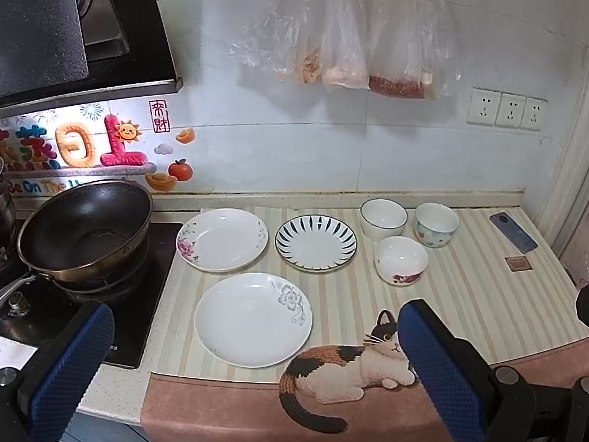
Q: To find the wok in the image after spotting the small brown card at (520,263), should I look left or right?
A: left
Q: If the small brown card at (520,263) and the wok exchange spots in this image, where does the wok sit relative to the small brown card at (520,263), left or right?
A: right
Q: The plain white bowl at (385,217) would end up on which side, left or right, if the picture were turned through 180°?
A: left
